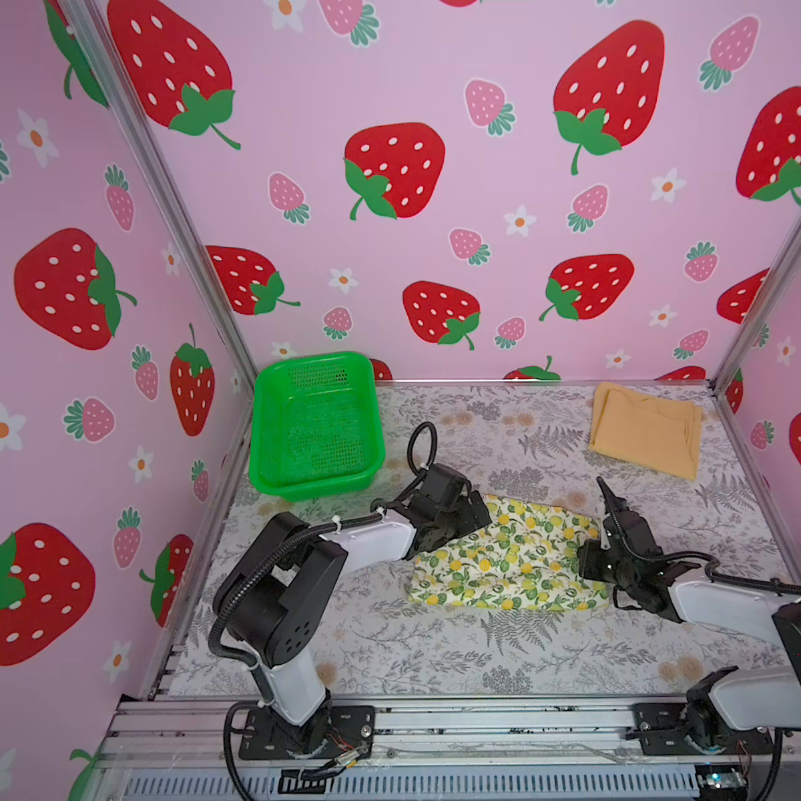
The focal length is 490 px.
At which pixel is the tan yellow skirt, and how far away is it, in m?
(664, 434), 1.120 m
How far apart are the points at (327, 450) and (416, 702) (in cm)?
55.6
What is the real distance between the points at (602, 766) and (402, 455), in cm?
67.5
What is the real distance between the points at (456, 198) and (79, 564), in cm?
86.2
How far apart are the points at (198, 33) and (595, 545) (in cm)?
101.6
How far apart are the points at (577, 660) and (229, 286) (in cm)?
101.7
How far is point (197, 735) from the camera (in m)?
0.763
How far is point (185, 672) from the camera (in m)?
0.814
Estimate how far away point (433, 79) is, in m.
0.778
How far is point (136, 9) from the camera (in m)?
0.705
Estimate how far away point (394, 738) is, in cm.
75.8
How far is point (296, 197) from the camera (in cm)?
92.0
